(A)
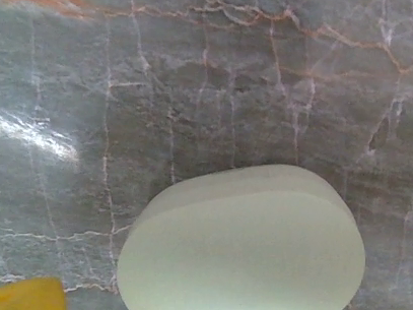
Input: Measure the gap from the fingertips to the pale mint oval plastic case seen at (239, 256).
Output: 1.2 cm
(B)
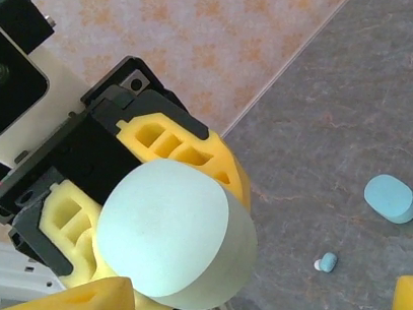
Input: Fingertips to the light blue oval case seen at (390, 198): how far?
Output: 34.9 cm
